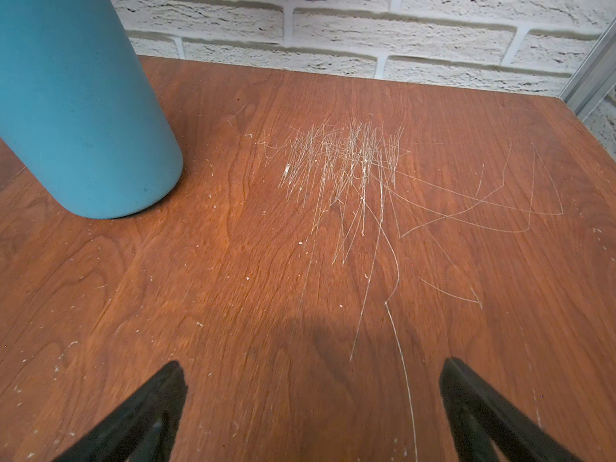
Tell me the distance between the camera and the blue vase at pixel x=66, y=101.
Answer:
155 millimeters.
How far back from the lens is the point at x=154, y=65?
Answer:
368 millimeters.
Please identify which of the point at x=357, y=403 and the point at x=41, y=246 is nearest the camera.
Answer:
The point at x=357, y=403.
